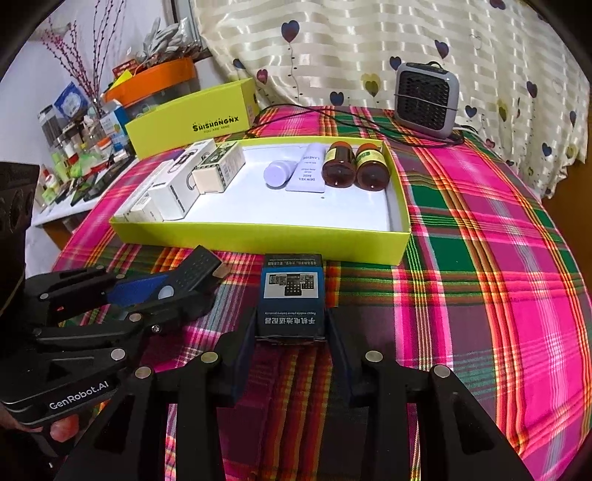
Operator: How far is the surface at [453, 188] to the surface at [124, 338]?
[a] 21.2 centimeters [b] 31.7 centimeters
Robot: [b]
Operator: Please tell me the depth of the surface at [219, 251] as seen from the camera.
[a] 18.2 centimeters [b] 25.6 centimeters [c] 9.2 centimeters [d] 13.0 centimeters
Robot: [a]
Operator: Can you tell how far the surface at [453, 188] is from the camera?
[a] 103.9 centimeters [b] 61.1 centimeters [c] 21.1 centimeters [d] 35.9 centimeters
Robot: [c]
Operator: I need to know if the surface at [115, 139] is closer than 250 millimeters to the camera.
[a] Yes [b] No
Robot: [b]
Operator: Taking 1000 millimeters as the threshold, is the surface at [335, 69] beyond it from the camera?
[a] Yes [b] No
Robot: [b]
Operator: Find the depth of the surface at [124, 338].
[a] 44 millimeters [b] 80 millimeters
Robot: [b]
